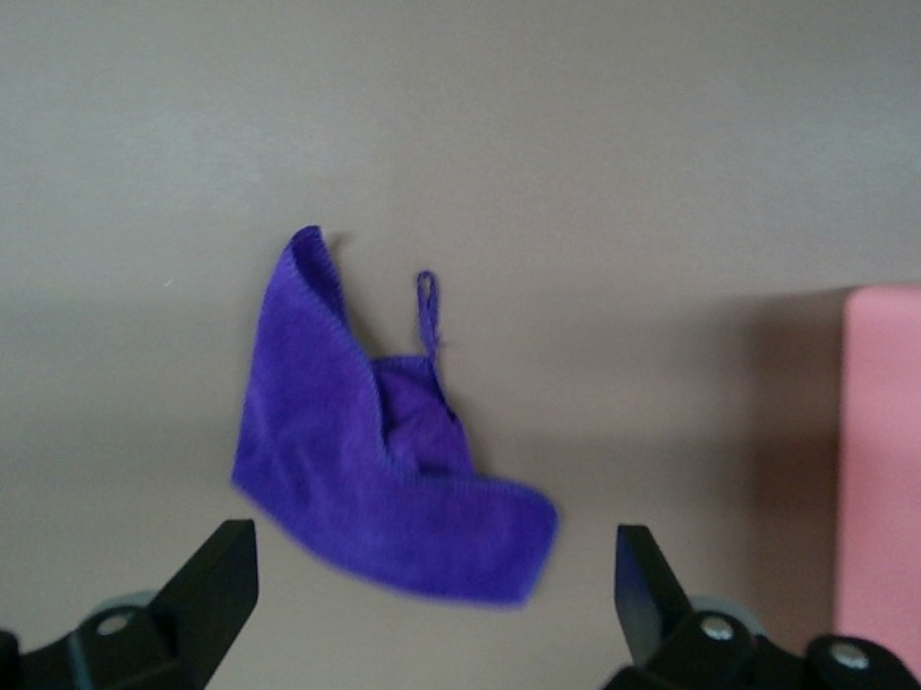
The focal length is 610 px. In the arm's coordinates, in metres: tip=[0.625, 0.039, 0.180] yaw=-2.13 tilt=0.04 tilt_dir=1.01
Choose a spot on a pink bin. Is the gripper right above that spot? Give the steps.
Pink bin: at (912, 438)
Where the gripper would land: (474, 383)
Gap right in the image ~ 0.198 m
Gap up in the image ~ -0.011 m
Image right, in the arm's axes = (cos(yaw), sin(yaw)) = (cos(-2.13), sin(-2.13)) = (-0.531, -0.848)
Image up, in the arm's axes = (-sin(yaw), cos(yaw)) = (0.848, -0.531)
Move = gap right * image right + gap up * image up = 0.198 * (-0.531, -0.848) + (-0.011) * (0.848, -0.531) = (-0.114, -0.162) m
Target = tip + move = (0.625, 0.039) + (-0.114, -0.162) = (0.511, -0.123) m
Length of the move = sqrt((-0.114)**2 + (-0.162)**2) = 0.198 m
Lined up (within 0.02 m)? 0.198 >= 0.02, so no
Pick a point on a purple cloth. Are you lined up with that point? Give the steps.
Purple cloth: at (354, 457)
Where the gripper would land: (474, 383)
Gap right in the image ~ -0.063 m
Gap up in the image ~ -0.033 m
Image right, in the arm's axes = (cos(yaw), sin(yaw)) = (cos(-2.13), sin(-2.13)) = (-0.531, -0.848)
Image up, in the arm's axes = (-sin(yaw), cos(yaw)) = (0.848, -0.531)
Move = gap right * image right + gap up * image up = -0.063 * (-0.531, -0.848) + (-0.033) * (0.848, -0.531) = (0.005, 0.071) m
Target = tip + move = (0.625, 0.039) + (0.005, 0.071) = (0.630, 0.110) m
Length of the move = sqrt(0.005**2 + 0.071**2) = 0.071 m
Lined up (within 0.02 m)? 0.071 >= 0.02, so no
